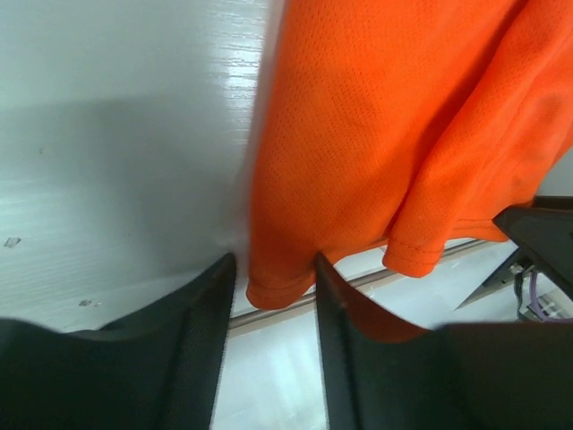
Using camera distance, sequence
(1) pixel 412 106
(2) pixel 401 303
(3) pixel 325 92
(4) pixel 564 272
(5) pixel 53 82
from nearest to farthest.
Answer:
(5) pixel 53 82
(3) pixel 325 92
(1) pixel 412 106
(4) pixel 564 272
(2) pixel 401 303

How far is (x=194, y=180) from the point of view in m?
0.109

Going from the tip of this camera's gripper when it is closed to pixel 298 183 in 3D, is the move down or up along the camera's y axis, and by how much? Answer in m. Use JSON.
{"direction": "up", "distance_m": 0.029}

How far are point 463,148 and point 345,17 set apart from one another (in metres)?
0.072

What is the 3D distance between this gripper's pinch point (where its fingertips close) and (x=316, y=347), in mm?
132

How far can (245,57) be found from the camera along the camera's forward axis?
0.090 m

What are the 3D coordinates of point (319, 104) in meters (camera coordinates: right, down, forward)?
(0.010, -0.034, 0.104)

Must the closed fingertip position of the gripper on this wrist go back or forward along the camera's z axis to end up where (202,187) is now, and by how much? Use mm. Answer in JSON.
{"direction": "back", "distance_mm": 37}

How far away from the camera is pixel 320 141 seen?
0.375 feet

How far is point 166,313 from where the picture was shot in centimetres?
8.3

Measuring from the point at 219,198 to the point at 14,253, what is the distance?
6.0cm

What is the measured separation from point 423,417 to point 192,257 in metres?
0.106

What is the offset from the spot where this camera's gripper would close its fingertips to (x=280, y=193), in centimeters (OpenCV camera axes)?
(0.4, -2.5, -2.7)

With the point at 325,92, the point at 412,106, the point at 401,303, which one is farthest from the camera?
the point at 401,303

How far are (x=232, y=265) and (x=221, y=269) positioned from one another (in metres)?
0.016

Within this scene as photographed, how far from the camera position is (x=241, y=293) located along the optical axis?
6.53 inches

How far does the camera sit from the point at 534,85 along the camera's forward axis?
129 millimetres

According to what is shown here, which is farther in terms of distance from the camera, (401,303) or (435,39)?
(401,303)

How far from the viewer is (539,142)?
15.8cm

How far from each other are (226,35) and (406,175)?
0.090m

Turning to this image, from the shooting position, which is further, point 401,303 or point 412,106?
point 401,303

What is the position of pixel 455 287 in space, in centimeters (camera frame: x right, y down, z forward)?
(15.1, 6.1, 31.2)

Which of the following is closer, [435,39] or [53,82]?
[53,82]

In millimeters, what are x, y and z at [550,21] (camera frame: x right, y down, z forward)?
(83, -62, 110)

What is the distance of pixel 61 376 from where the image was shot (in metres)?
0.042

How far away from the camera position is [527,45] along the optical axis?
0.114m

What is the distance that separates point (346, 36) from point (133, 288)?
11.0cm
